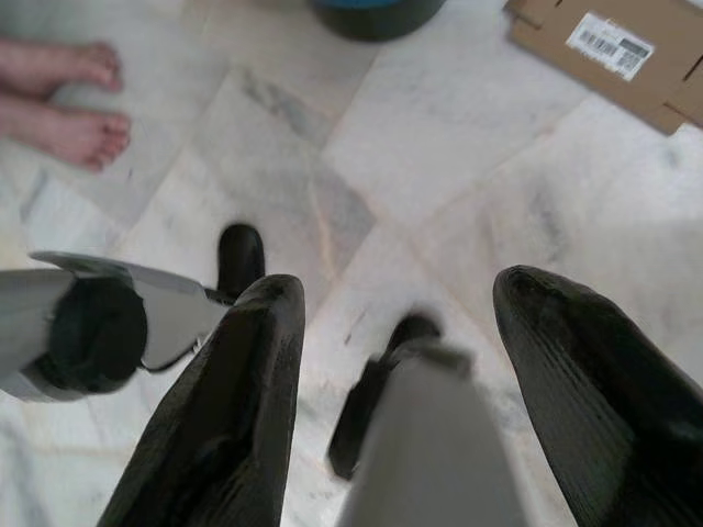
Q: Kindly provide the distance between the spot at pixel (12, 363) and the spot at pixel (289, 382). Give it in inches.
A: 11.1 in or so.
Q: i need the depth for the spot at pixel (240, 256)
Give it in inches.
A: That's 25.1 in.
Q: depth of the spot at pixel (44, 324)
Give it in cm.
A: Maybe 28.4 cm.
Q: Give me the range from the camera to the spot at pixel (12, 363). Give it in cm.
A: Around 27.4 cm.
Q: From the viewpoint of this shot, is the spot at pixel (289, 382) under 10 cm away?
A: yes
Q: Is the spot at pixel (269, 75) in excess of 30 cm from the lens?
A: yes
